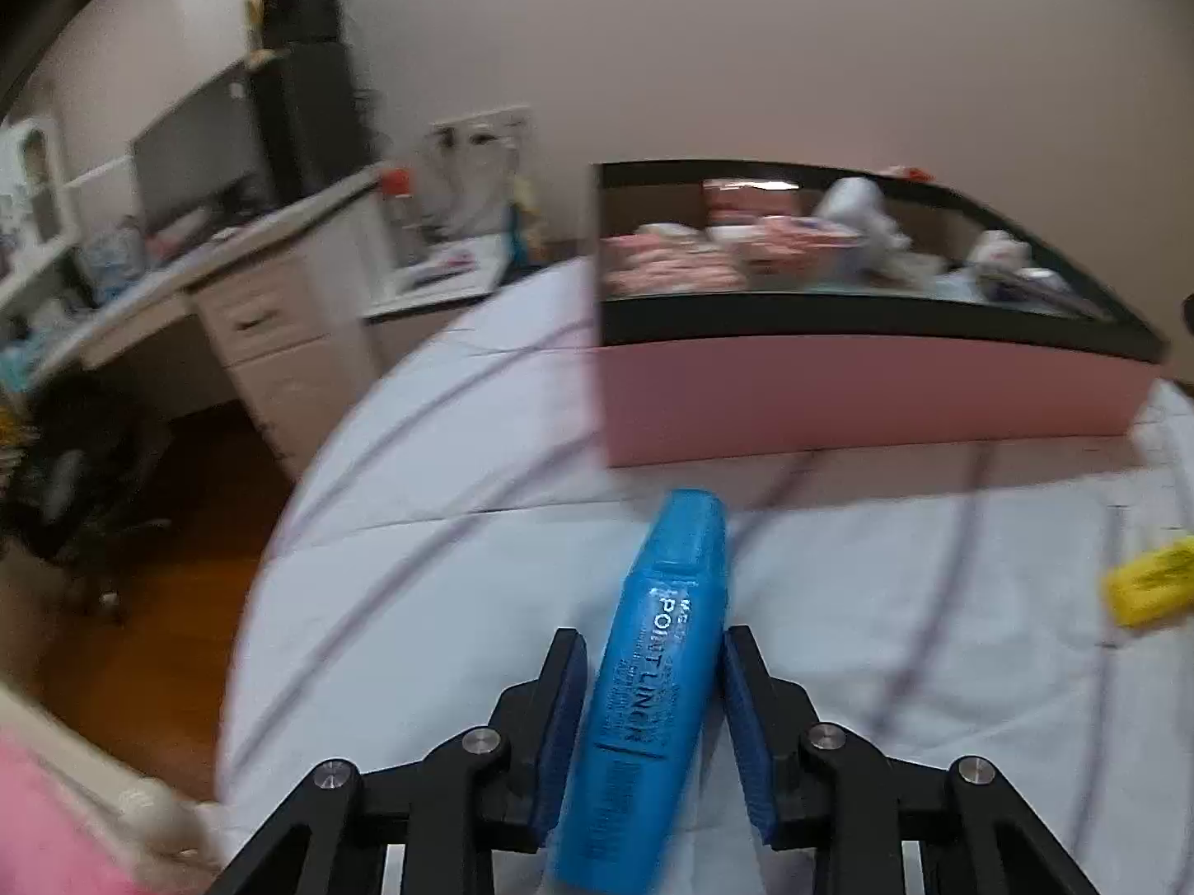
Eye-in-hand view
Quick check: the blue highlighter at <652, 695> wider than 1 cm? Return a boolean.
True
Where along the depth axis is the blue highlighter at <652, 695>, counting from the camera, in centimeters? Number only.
9.9
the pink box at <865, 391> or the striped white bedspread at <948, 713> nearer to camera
striped white bedspread
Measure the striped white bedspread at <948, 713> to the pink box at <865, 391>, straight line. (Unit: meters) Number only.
0.102
